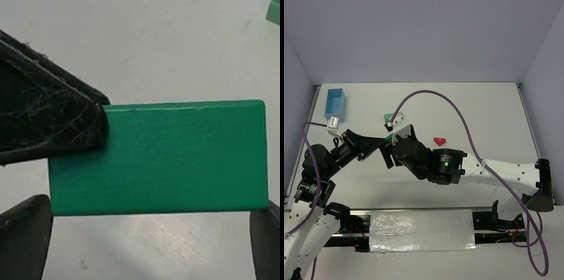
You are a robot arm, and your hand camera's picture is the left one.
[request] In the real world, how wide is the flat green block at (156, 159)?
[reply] The physical width of the flat green block at (156, 159) comes out to 29 mm.
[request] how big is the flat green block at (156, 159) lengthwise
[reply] The longest side of the flat green block at (156, 159) is approximately 59 mm.
